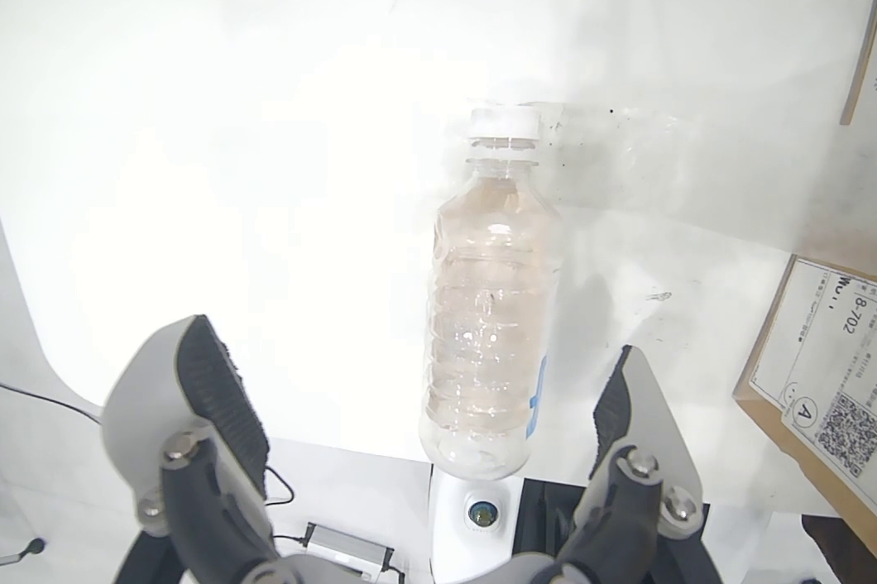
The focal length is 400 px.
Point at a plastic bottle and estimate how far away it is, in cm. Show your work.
Pixel: (491, 320)
Endpoints: (472, 479), (514, 107)
Apparent size = √((514 - 472)² + (479 - 107)²) = 374 px
Actual size ≈ 17.7 cm
Depth = focal length × actual size / apparent size = 400 × 17.7 / 374 = 18.9 cm
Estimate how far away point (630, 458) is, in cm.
8.4
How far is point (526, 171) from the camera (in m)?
0.185
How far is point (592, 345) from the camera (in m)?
0.239
